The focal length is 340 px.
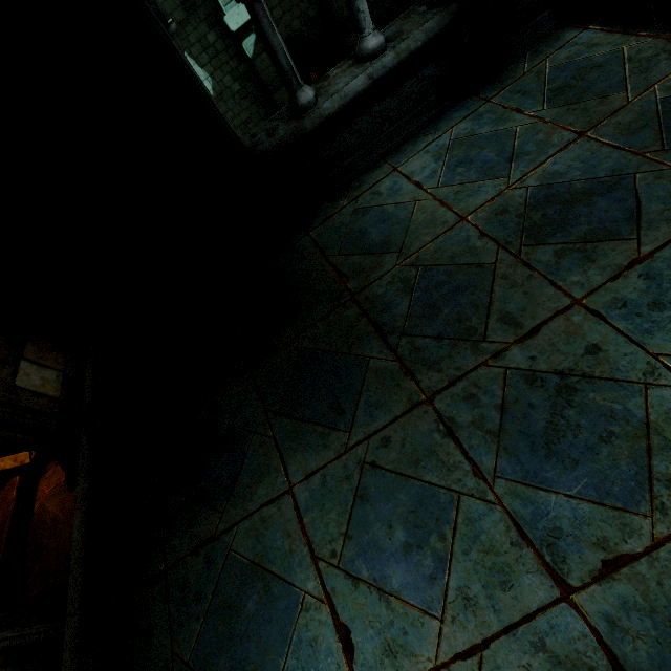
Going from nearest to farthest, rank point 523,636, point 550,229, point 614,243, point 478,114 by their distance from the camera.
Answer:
point 523,636
point 614,243
point 550,229
point 478,114

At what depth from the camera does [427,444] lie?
2.54 m

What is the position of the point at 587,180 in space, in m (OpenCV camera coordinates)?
(2.28, -1.40, 3.03)

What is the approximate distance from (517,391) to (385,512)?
1303mm

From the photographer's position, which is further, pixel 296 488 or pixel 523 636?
pixel 296 488

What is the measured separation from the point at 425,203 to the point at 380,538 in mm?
3290

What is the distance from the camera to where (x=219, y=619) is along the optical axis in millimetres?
2570

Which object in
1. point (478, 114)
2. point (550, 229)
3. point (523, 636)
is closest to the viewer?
point (523, 636)

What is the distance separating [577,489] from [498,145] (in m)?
3.48

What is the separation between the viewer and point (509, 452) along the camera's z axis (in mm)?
2291

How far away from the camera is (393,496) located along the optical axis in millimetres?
2465

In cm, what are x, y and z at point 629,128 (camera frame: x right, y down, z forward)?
(272, -192, 310)

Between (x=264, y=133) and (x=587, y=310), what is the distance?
392 centimetres

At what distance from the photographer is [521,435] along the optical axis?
2.31 meters

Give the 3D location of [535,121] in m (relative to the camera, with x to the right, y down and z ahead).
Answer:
(2.17, -2.33, 3.64)

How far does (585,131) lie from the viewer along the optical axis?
3297mm

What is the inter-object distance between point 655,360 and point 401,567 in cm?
216

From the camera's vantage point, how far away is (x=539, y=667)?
178cm

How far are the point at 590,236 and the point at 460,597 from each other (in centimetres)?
286

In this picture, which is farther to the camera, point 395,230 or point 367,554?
point 395,230

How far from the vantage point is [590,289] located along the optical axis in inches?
101

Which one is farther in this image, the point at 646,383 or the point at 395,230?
the point at 395,230

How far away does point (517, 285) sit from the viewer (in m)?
2.84
